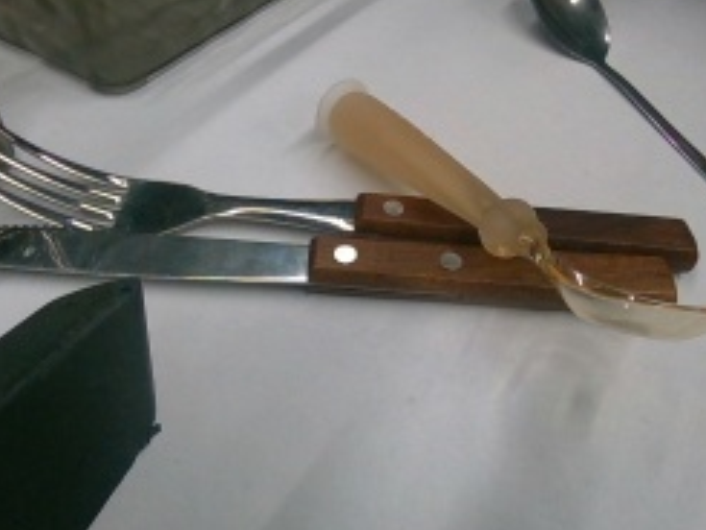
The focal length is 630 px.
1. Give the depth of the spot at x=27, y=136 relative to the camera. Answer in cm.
19.8
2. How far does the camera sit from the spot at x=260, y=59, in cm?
23.4
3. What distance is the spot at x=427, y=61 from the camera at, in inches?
9.5
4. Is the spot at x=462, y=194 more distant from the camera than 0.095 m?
Yes.
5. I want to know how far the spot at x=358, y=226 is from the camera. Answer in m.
0.172
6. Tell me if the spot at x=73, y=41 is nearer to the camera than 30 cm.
Yes.
